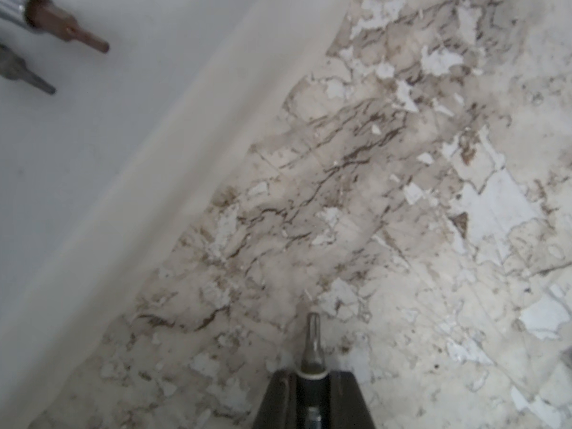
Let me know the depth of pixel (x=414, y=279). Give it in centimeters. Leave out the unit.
9.6
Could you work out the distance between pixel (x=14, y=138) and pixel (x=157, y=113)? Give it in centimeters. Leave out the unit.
4.1
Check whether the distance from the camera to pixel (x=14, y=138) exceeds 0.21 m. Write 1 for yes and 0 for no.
0
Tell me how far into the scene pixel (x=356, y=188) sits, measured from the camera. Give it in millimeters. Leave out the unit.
96
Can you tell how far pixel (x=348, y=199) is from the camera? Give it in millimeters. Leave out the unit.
96
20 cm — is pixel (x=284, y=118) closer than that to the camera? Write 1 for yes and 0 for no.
1
